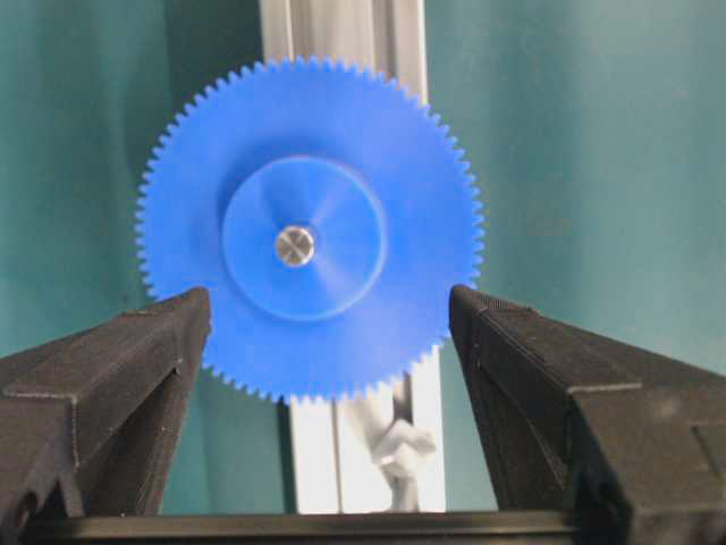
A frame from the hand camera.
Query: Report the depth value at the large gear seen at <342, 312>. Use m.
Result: Approx. 0.264 meters.
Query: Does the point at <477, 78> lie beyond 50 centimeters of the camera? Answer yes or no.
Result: No.
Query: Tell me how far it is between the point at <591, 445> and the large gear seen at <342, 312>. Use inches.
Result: Approx. 6.9 inches.
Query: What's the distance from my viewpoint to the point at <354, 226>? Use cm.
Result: Approx. 25.1 centimeters.
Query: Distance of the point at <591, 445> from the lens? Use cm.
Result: Approx. 9.1 centimeters.
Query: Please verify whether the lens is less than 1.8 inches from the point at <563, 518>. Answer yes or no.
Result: No.
